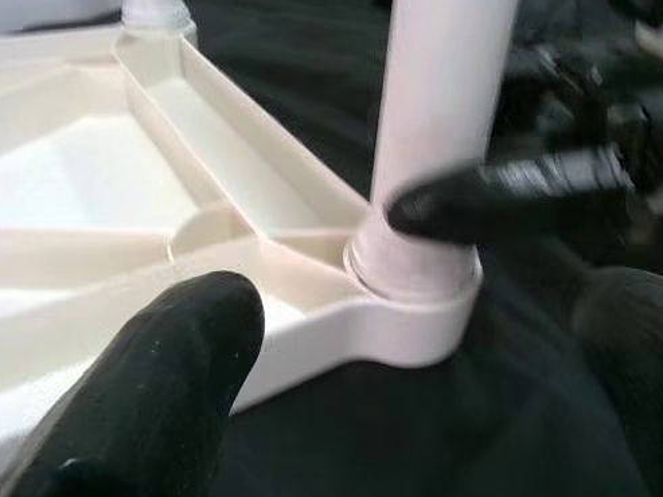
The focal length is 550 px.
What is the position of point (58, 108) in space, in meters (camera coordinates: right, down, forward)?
(-0.165, -0.085, 0.346)

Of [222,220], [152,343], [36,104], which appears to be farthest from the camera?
[36,104]

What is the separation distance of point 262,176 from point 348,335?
0.420 feet

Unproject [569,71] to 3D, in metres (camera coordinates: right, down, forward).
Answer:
(0.084, -0.063, 0.189)

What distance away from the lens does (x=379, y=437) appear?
0.20 metres

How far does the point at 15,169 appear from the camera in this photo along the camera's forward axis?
31.0 centimetres

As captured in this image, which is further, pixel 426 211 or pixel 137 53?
pixel 137 53

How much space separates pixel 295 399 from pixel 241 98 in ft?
0.64

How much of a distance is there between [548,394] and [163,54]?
0.33 meters

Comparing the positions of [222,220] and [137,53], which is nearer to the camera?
[222,220]

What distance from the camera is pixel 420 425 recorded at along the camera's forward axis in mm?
199

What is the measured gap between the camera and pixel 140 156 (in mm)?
325

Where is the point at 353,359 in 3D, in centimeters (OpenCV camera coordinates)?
(0.9, 4.6, 22.5)

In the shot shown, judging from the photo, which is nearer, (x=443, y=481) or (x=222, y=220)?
(x=443, y=481)

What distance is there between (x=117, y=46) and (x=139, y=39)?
16 millimetres

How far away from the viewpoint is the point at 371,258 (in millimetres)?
209

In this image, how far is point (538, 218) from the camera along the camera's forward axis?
0.565 ft

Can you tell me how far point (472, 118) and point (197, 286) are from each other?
0.12 meters

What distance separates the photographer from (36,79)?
34.0 centimetres

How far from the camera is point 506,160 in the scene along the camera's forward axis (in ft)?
0.58

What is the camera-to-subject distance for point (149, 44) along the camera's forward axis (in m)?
0.39

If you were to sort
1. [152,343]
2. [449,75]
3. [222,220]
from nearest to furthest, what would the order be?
[152,343], [449,75], [222,220]
